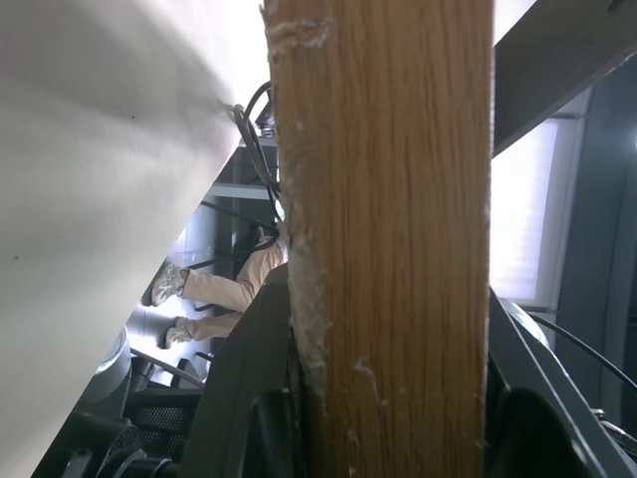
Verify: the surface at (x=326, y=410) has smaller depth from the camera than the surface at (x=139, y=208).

yep

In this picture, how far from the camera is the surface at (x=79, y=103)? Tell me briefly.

The depth of the surface at (x=79, y=103) is 14.6 cm.

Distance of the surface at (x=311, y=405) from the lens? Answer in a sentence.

The estimated depth of the surface at (x=311, y=405) from the camera is 6.2 cm.

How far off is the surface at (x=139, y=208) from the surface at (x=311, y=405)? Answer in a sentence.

The vector from the surface at (x=311, y=405) to the surface at (x=139, y=208) has a length of 16.7 cm.

